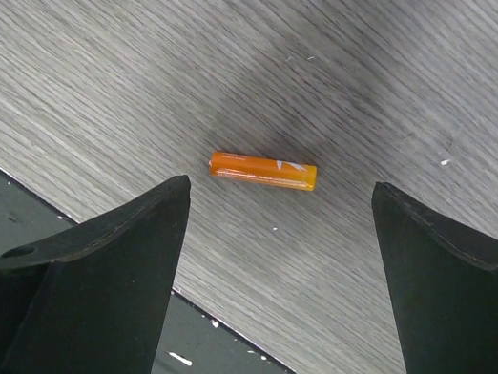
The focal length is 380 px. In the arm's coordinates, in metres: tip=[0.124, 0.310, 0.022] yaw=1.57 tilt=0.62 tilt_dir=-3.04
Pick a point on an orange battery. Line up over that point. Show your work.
Orange battery: pixel (264, 171)
Spot straight below the gripper: (279, 189)
Gap right in the picture: about -0.006 m
Gap up in the picture: about 0.007 m
Picture right, in the arm's axes = (cos(yaw), sin(yaw)) = (cos(1.57), sin(1.57)) = (0.001, 1.000)
Picture up, in the arm's axes = (-sin(yaw), cos(yaw)) = (-1.000, 0.001)
Move = gap right * picture right + gap up * picture up = -0.006 * (0.001, 1.000) + 0.007 * (-1.000, 0.001) = (-0.007, -0.006) m
Goal = tip + move = (0.124, 0.310) + (-0.007, -0.006) = (0.117, 0.304) m
Distance to move = sqrt((-0.007)^2 + (-0.006)^2) = 0.009 m
Lined up before the move (within 0.02 m)? 0.009 < 0.02, so yes
